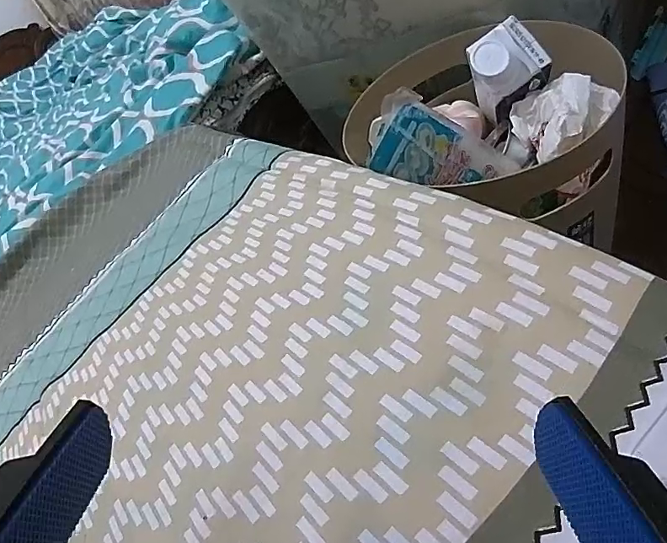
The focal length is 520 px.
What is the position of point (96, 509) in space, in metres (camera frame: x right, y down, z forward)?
(-0.121, 0.123, 0.227)

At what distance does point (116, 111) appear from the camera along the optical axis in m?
0.82

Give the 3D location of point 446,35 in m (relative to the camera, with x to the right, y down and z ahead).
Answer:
(0.107, -0.220, 0.444)

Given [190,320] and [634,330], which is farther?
[190,320]

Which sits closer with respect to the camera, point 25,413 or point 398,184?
point 398,184

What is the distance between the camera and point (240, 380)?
0.24m

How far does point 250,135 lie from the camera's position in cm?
69.3

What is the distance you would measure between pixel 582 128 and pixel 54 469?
0.32m

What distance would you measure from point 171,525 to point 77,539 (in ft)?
0.22

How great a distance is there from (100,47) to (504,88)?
60.80 inches

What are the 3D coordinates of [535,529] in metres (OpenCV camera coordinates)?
(0.063, 0.080, 0.139)

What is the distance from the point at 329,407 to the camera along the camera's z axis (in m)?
0.21

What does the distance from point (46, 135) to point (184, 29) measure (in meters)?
0.58

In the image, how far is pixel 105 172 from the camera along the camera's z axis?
561 millimetres

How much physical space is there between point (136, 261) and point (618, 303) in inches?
13.50

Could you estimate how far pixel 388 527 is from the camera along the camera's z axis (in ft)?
0.53

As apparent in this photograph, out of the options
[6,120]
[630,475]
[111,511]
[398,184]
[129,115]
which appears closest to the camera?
[630,475]

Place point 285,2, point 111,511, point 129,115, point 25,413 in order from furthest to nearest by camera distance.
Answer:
point 129,115, point 285,2, point 25,413, point 111,511

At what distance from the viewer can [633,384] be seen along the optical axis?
15.2cm

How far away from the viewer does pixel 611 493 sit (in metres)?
0.07

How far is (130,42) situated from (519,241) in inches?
53.74

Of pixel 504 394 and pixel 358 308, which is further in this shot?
pixel 358 308

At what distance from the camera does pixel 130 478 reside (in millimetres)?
232
